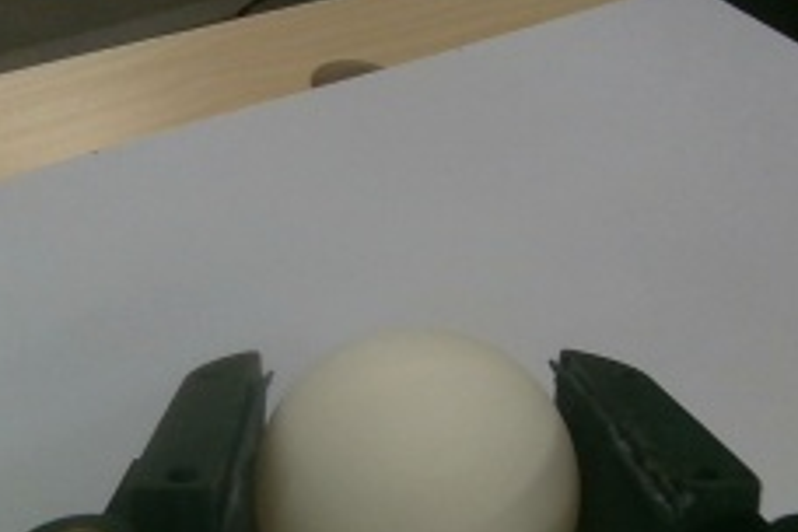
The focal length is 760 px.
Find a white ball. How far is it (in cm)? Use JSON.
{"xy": [414, 498], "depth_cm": 7.8}
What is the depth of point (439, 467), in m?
0.078
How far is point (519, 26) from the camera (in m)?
0.459
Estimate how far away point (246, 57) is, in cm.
39.8
